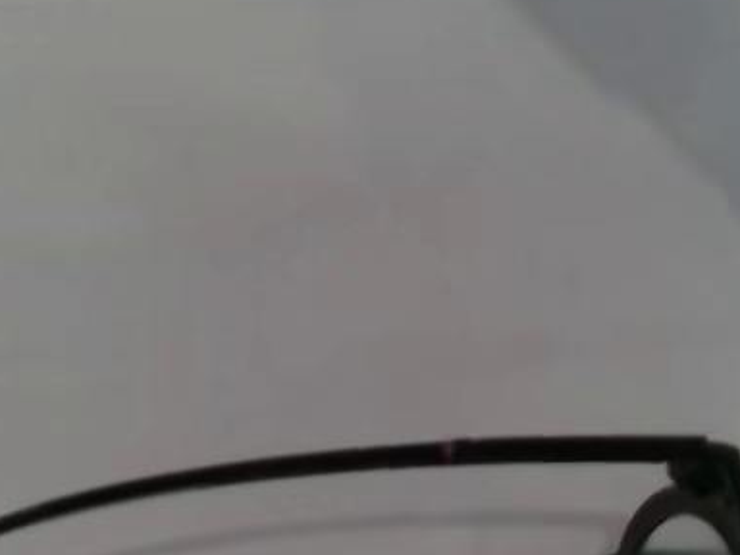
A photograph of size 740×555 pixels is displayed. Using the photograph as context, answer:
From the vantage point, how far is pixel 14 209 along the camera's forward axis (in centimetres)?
23.7

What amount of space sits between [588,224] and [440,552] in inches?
3.50

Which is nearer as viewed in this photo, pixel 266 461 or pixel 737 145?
pixel 266 461

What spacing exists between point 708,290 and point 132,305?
13.3 centimetres

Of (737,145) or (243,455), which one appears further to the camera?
(737,145)

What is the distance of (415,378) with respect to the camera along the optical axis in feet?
0.791

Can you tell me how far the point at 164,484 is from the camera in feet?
0.713

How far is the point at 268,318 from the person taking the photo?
0.782 ft

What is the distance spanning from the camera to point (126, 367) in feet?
0.742

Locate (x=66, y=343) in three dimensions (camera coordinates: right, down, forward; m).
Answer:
(-0.059, 0.013, 0.226)

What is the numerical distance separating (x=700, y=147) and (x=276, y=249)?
0.116 metres

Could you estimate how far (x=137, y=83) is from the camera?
0.258 m

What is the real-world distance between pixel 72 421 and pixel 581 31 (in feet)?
0.538

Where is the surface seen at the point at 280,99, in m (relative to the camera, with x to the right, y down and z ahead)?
(-0.020, -0.041, 0.265)

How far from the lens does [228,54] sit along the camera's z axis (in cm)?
26.7

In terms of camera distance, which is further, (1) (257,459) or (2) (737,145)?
(2) (737,145)

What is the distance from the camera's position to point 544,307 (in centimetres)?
25.8

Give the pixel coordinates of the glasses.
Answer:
(322, 463)
